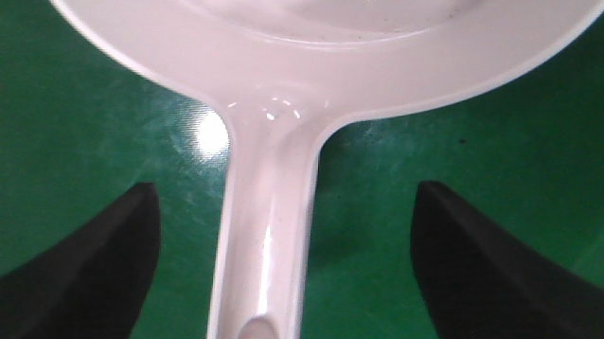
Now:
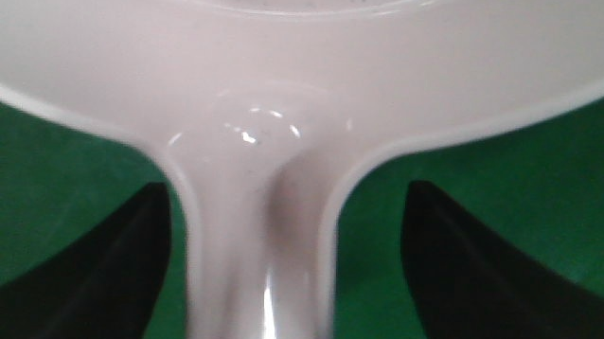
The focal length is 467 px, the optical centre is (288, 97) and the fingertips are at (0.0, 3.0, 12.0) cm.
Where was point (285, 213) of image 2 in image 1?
[287, 159]
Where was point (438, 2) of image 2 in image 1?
[409, 41]
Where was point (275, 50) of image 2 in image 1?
[294, 64]
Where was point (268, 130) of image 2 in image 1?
[284, 113]
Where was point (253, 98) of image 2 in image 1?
[274, 91]
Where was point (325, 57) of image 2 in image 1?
[326, 70]
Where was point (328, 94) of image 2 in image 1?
[318, 91]
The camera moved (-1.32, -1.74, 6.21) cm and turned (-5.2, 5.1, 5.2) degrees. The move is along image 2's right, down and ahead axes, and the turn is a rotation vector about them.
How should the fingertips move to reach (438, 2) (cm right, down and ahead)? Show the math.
Same point in image 1: (409, 41)
Lens distortion: small
Corrected for the turn = (409, 41) rotated by (5.2, -5.1, -5.2) degrees = (360, -10)
Disparity in x = 360 − 438 = -78 px
Pixels from centre = 360 − 288 = 72 px
Depth = (focal length × move right − pixels from centre × move ahead) ÷ disparity = (467 × (-1.32) − 72 × 6.21) ÷ (-78) = (-616.44 − 447.12) ÷ (-78) = -1063.56 ÷ (-78) = 13.6 cm
Right of the camera = (x − centre x) × depth ÷ focal length = (438 − 288) × 13.6 ÷ 467 = 4.4 cm
Down from the camera = (y − centre y) × depth ÷ focal length = (2 − 97) × 13.6 ÷ 467 = -2.8 cm
From the fingertips = (right, down, depth) − fingertips = (4.4, -2.8, 13.6) − (0.0, 3.0, 12.0) = (4.4, -5.8, 1.6) cm
If I closed now, would that point be between the fingertips? no
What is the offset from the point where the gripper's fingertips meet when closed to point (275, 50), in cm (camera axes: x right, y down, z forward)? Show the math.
Same point in image 1: (294, 64)
Lens distortion: small
Corrected for the turn = (294, 64) rotated by (5.2, -5.1, -5.2) degrees = (247, 22)
Disparity in x = 247 − 275 = -28 px
Pixels from centre = 247 − 288 = -41 px
Depth = (focal length × move right − pixels from centre × move ahead) ÷ disparity = (467 × (-1.32) − (-41) × 6.21) ÷ (-28) = (-616.44 − (-254.61)) ÷ (-28) = -361.83 ÷ (-28) = 12.9 cm
Right of the camera = (x − centre x) × depth ÷ focal length = (275 − 288) × 12.9 ÷ 467 = -0.4 cm
Down from the camera = (y − centre y) × depth ÷ focal length = (50 − 97) × 12.9 ÷ 467 = -1.3 cm
From the fingertips = (right, down, depth) − fingertips = (-0.4, -1.3, 12.9) − (0.0, 3.0, 12.0) = (-0.4, -4.3, 0.9) cm
If I closed now, would that point be between the fingertips? no
